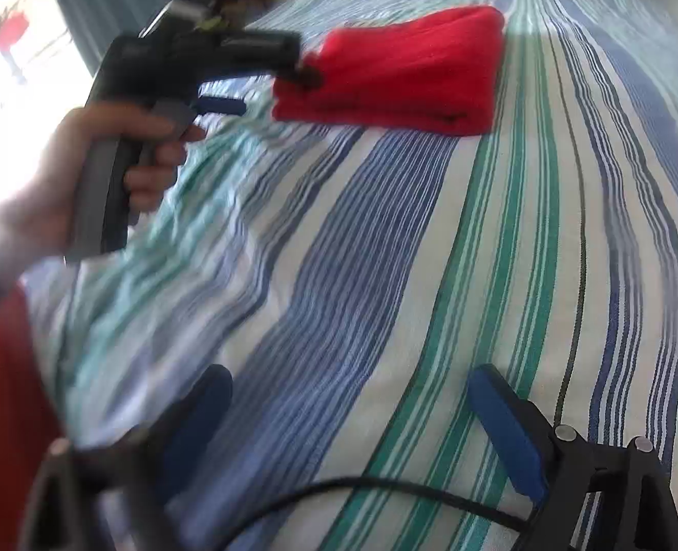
which is nearer, the point at (554, 367) or the point at (99, 192)
(A) the point at (554, 367) (B) the point at (99, 192)
(A) the point at (554, 367)
which is nearer, the point at (579, 70) or the point at (552, 215)
(A) the point at (552, 215) (B) the point at (579, 70)
(A) the point at (552, 215)
which is nearer, the point at (278, 490) or the point at (435, 137)
(A) the point at (278, 490) (B) the point at (435, 137)
(A) the point at (278, 490)
Tell me how far into the scene the point at (308, 407) sits, measured from the camera.
(A) 67 cm (B) 10 cm (C) 36 cm (D) 19 cm
(B) 10 cm
